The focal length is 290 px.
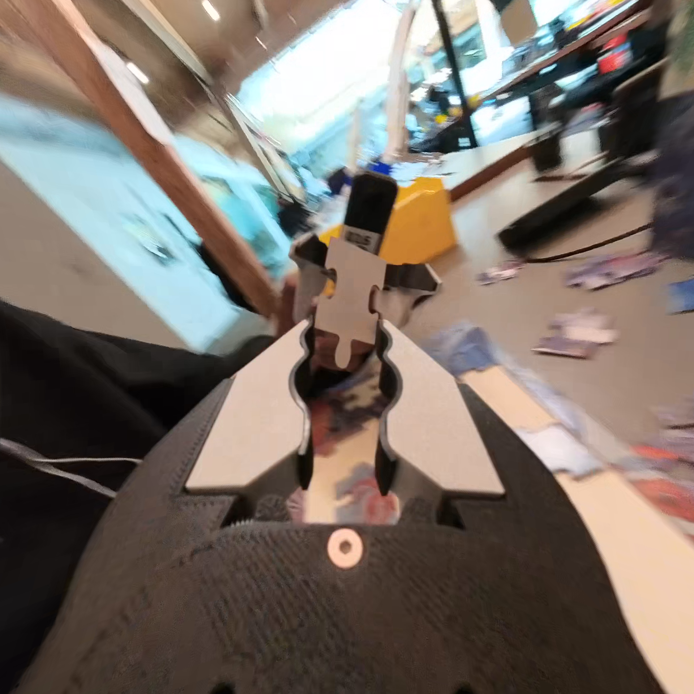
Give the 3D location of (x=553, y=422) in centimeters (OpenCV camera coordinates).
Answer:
(12.8, 4.6, 17.9)

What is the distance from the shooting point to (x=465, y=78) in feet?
15.527

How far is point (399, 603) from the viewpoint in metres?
0.044

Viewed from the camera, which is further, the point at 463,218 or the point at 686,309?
the point at 463,218

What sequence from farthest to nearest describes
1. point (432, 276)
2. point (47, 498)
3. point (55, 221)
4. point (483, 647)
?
point (55, 221) → point (47, 498) → point (432, 276) → point (483, 647)

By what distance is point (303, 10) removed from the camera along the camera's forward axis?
4.334 metres

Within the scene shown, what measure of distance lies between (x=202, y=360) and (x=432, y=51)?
678.2 cm

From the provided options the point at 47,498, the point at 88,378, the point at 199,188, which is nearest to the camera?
the point at 47,498

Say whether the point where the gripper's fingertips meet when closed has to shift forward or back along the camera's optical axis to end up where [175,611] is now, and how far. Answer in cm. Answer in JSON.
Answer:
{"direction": "back", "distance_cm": 11.0}

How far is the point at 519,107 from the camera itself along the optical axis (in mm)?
4207

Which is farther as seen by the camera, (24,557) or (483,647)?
(24,557)

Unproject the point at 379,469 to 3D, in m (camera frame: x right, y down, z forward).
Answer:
(0.009, 0.033, 0.079)

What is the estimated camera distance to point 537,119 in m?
2.525

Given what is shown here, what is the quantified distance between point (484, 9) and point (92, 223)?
6339mm

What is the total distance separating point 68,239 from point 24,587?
439.5cm

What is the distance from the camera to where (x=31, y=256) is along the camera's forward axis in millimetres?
2920

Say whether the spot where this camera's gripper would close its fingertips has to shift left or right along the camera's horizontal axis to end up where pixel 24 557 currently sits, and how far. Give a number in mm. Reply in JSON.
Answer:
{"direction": "left", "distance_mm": 217}

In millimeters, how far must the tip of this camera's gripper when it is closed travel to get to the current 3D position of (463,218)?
523

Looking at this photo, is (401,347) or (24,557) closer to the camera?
(401,347)

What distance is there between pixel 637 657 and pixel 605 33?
250.7 cm

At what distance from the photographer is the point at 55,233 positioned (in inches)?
124.28

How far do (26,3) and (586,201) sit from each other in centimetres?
228.8

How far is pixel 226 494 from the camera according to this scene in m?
0.062

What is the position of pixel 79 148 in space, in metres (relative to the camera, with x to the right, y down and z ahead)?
(-3.497, -2.595, 3.804)

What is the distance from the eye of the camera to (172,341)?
3.825 metres

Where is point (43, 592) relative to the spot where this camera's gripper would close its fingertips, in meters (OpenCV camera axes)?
(-0.199, 0.176, 0.039)

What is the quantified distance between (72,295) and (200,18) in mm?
4012
